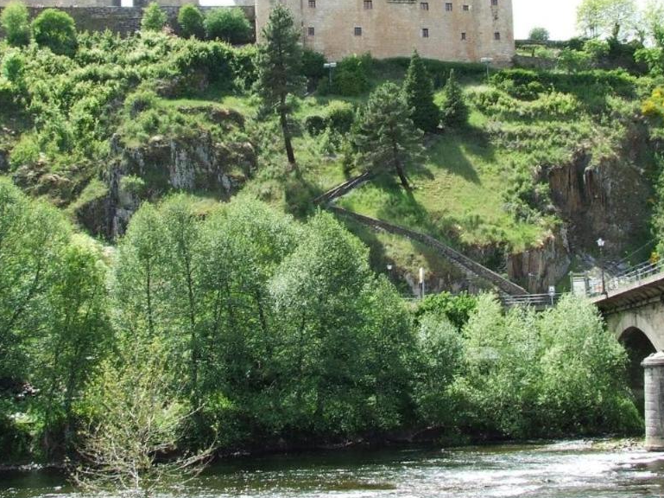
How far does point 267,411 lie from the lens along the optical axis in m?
41.1

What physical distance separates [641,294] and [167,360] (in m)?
19.2

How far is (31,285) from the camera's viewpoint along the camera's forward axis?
42804mm

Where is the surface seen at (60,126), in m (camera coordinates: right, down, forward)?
(-21.07, -9.48, 79.61)

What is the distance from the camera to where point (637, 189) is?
258ft

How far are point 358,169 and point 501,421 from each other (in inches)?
1362

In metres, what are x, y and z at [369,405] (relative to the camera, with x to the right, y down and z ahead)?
(1.59, 6.51, 42.66)

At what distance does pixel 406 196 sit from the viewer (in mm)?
72980

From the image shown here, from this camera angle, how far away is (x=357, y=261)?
44648 mm

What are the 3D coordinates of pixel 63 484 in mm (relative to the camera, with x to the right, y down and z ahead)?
(-8777, 7691, 33967)

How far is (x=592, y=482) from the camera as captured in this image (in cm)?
2899

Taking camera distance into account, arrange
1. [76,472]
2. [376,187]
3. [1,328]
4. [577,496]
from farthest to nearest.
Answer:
[376,187] > [1,328] > [76,472] > [577,496]

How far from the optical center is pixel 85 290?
143 ft

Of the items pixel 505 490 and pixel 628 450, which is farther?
pixel 628 450

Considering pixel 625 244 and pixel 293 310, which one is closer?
pixel 293 310

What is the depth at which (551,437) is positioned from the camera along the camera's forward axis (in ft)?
143

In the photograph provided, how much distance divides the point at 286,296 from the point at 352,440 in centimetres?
654

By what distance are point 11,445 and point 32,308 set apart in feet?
17.8

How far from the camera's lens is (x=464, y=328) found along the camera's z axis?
1902 inches

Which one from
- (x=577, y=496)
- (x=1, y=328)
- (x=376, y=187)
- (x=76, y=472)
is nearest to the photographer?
(x=577, y=496)

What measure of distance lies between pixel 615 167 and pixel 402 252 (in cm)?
2218

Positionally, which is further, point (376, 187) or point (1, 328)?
point (376, 187)

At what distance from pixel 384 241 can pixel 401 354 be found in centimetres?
2423
